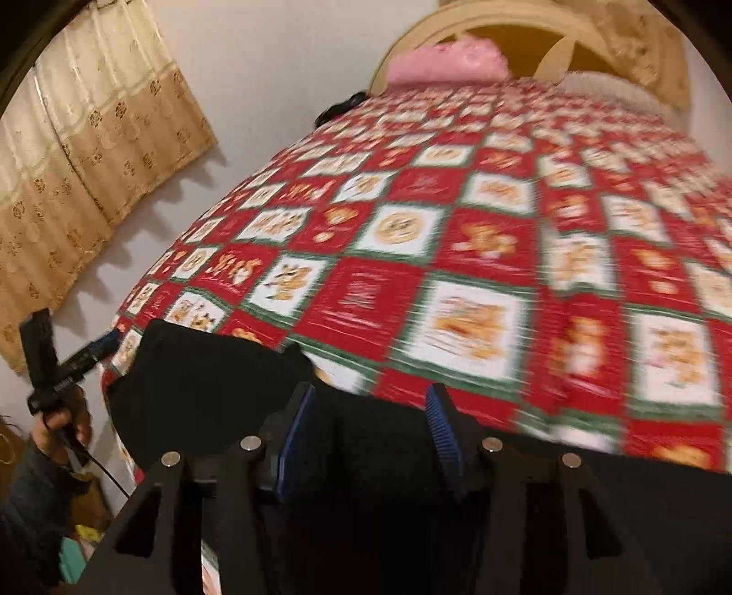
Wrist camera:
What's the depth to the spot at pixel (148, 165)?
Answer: approx. 85.8 cm
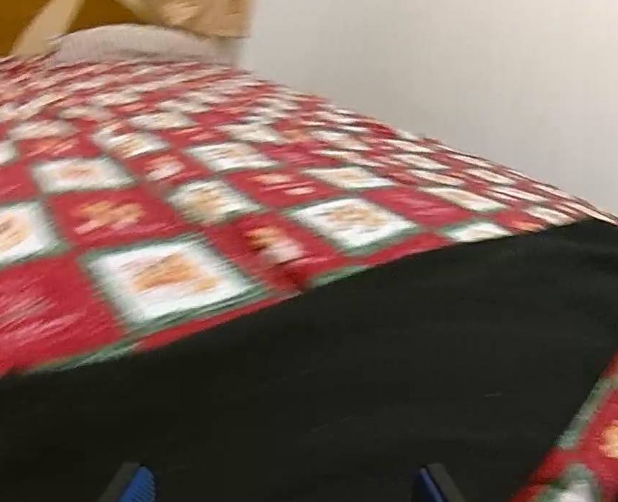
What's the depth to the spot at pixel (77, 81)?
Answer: approx. 87.6 cm
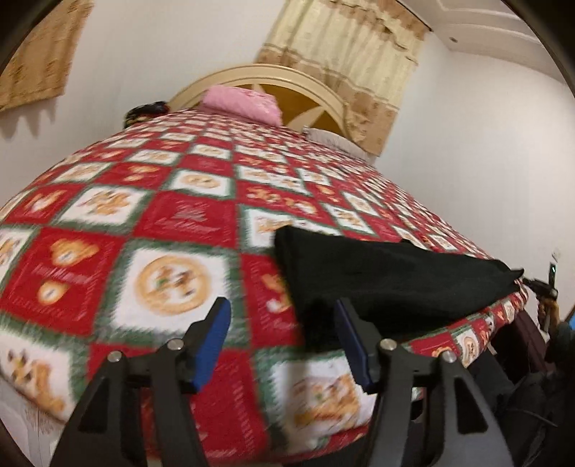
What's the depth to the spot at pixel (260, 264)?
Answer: approx. 19.2 cm
